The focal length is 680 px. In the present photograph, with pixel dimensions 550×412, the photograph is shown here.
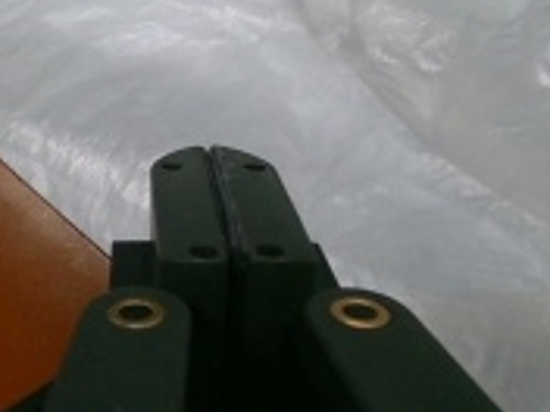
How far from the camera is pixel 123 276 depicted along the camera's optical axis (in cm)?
8.7

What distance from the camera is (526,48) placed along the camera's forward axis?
0.21 meters

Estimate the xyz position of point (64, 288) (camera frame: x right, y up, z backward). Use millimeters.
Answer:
(-29, -12, -92)

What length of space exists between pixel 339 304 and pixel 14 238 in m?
0.05

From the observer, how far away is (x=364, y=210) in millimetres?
178

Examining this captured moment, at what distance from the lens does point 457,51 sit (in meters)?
0.21

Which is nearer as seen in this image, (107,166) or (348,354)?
(348,354)

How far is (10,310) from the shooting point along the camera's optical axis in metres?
0.09

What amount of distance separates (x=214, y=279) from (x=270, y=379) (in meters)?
0.01

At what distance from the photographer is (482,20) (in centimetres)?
21.4

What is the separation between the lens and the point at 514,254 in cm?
17.4

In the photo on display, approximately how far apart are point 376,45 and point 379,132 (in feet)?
0.10

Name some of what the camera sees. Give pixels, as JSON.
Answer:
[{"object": "crumpled clear plastic bag", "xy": [426, 7]}]

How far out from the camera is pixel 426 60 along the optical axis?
0.20 meters

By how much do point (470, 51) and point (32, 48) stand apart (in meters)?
0.13

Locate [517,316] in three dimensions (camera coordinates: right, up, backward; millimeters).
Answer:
(53, -25, -165)

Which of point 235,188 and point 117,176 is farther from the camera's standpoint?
point 117,176
